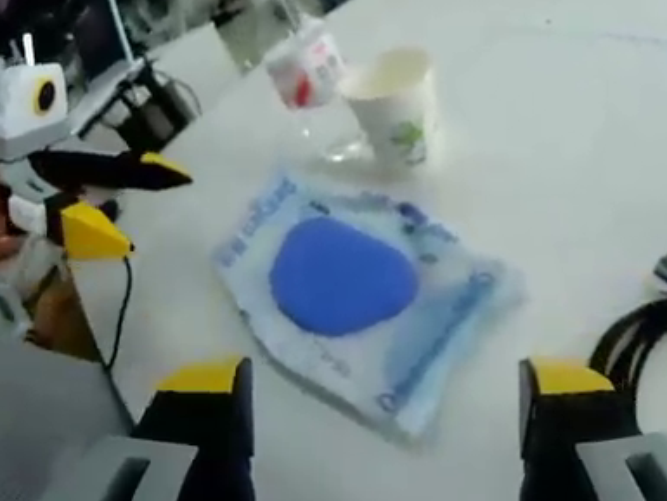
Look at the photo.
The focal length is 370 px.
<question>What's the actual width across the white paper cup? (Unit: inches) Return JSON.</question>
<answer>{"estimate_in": 2.2}</answer>
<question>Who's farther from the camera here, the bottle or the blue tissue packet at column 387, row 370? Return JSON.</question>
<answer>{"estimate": "bottle"}</answer>
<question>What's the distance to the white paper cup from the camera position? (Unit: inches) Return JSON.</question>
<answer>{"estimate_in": 8.8}</answer>
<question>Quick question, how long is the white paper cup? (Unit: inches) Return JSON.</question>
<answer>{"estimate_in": 3.5}</answer>
